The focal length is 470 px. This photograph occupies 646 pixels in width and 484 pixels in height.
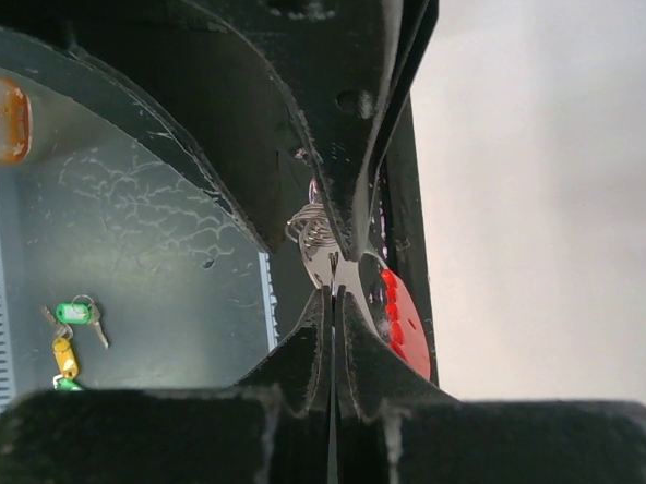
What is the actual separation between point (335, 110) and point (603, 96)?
395 mm

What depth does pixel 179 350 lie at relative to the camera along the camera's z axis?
50.3cm

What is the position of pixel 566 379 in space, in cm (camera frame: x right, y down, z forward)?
(21.2, 12.0, 39.9)

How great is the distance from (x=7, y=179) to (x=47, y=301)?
15.5cm

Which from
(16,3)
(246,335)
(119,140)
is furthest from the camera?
(119,140)

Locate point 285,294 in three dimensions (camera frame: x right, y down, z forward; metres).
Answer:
(-0.037, 0.052, 0.467)

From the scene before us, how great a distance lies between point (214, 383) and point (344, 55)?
1.553ft

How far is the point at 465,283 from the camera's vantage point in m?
0.423

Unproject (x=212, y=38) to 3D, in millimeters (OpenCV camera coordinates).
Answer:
(-25, -47, 109)

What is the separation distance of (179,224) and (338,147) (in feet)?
1.408

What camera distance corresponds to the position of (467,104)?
1.375 ft

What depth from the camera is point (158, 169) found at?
1.654ft

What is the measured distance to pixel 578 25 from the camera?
39.1 cm

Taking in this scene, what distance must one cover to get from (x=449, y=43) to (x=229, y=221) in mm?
270

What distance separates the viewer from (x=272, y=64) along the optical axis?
0.235 ft

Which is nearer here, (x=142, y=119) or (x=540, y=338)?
(x=142, y=119)

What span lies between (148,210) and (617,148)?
0.453 m

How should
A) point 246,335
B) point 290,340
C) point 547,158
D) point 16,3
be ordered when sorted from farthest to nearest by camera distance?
point 246,335 > point 547,158 > point 290,340 > point 16,3

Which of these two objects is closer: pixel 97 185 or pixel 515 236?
pixel 515 236

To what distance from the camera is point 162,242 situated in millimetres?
506

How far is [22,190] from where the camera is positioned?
1.840 ft

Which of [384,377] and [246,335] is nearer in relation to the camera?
[384,377]

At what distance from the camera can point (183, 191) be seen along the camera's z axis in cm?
49.7
